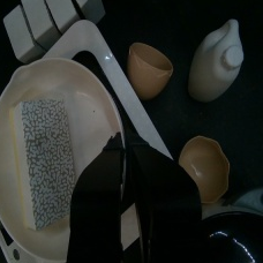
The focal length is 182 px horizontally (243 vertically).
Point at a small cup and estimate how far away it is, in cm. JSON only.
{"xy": [149, 68], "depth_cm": 17.7}
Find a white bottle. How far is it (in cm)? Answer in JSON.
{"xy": [218, 57], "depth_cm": 14.3}
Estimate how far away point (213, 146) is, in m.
0.178
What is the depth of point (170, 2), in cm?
22.8
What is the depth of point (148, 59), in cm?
18.9
